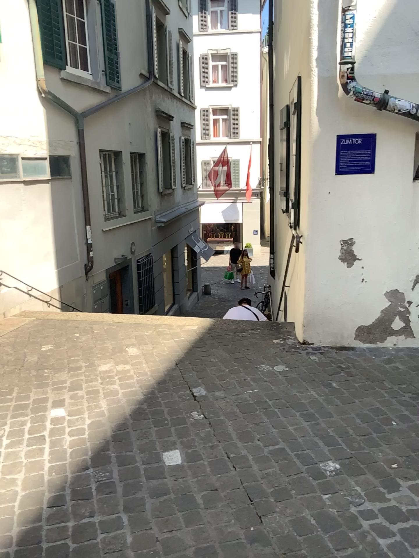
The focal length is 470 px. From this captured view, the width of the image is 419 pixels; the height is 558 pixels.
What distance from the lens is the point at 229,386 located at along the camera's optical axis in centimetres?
303

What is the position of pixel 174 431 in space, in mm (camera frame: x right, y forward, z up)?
(-191, 2486, -824)

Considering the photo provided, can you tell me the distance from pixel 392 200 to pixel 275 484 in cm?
226

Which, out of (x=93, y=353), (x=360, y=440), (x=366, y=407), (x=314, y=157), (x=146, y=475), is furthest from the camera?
(x=93, y=353)

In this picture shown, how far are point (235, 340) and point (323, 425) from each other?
4.81 ft

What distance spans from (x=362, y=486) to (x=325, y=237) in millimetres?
1903

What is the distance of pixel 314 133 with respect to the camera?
11.0 feet

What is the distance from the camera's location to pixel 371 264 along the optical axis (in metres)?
3.53

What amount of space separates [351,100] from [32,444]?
2989 millimetres

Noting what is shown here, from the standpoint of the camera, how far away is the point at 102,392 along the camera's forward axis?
115 inches

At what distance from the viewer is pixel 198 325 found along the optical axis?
173 inches

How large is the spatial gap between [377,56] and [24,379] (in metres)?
3.29

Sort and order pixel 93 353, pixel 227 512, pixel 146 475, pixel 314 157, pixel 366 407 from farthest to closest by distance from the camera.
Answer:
pixel 93 353, pixel 314 157, pixel 366 407, pixel 146 475, pixel 227 512

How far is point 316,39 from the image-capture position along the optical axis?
325 centimetres

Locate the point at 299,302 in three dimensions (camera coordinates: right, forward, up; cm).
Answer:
(70, 369, -20)

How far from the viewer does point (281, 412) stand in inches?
106

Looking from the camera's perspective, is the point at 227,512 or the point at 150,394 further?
the point at 150,394

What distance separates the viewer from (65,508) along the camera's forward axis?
6.40 ft

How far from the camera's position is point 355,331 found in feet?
11.9

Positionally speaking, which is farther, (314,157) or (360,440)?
(314,157)

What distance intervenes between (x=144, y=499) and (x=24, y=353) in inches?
83.0

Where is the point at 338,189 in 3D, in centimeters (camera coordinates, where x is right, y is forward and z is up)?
(94, 344, 65)

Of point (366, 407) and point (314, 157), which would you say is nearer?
point (366, 407)
